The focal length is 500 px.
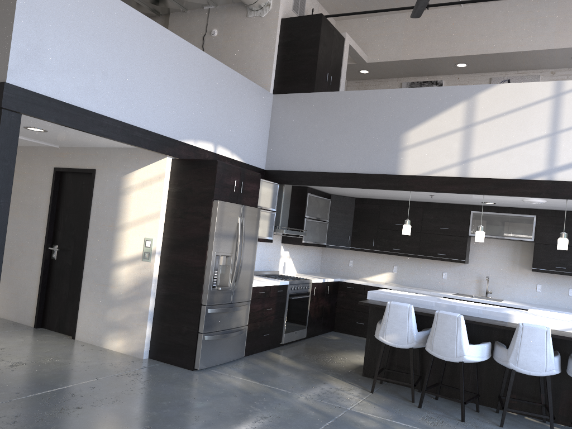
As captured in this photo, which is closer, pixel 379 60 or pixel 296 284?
pixel 296 284

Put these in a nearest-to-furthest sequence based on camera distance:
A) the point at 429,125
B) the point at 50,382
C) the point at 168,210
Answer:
the point at 50,382 → the point at 168,210 → the point at 429,125

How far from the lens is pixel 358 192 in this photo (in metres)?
7.69

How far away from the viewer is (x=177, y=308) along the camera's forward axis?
523cm

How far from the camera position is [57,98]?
414 cm

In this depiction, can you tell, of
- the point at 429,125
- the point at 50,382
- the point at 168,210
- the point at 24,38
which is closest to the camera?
the point at 24,38

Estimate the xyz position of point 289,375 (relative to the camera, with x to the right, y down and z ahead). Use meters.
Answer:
(0.04, 1.64, 5.30)

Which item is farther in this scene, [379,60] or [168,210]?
[379,60]

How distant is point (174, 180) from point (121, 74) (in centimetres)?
122

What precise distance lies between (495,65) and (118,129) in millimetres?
6230

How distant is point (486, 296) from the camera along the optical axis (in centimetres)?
764

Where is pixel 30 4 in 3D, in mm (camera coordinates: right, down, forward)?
(-1997, -1699, 3871)

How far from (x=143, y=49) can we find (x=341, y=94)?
9.03 feet

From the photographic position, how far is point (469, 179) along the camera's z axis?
575cm

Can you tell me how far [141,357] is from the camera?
532 cm

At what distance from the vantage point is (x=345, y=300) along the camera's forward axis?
8.13 m

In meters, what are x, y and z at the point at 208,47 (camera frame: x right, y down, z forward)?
(-1.22, -2.73, 7.76)

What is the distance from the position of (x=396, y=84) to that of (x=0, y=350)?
7473mm

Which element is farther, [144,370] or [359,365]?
[359,365]

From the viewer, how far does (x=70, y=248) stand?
607 centimetres

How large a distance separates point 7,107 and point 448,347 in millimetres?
4195

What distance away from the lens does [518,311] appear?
523cm

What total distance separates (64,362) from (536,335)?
4421 millimetres
